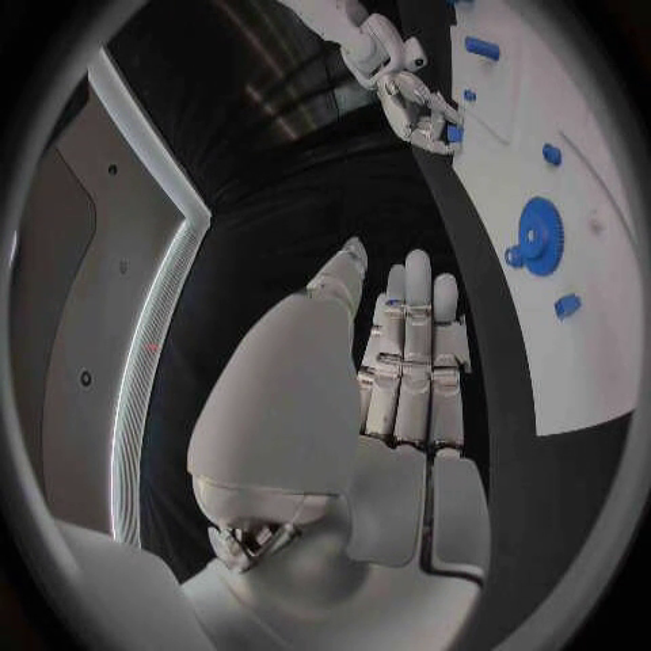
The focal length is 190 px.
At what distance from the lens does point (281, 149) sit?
1103 millimetres

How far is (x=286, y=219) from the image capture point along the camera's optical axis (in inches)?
39.37

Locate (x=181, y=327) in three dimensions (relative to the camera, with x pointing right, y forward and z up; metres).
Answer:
(-0.940, 0.943, 0.001)

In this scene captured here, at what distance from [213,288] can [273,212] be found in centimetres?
53.9

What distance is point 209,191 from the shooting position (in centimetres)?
122.8

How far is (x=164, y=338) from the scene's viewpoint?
934mm

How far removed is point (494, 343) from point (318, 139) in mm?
1440

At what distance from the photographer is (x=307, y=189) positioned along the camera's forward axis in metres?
1.061

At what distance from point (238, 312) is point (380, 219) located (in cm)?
77.7

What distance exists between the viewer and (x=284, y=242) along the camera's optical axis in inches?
36.54

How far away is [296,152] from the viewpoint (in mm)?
1128

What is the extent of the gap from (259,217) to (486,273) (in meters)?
1.246

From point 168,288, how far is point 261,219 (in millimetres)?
769

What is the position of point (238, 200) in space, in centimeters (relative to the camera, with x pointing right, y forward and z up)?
(-78.3, 132.3, 88.2)

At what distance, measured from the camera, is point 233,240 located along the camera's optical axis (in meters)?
1.095

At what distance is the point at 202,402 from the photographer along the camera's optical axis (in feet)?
2.349

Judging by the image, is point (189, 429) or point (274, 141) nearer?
point (189, 429)

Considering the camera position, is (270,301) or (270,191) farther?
(270,191)

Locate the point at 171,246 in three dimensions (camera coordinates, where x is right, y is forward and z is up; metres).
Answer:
(-1.151, 0.996, 0.479)

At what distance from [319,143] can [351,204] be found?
0.619 m

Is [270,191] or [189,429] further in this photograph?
[270,191]
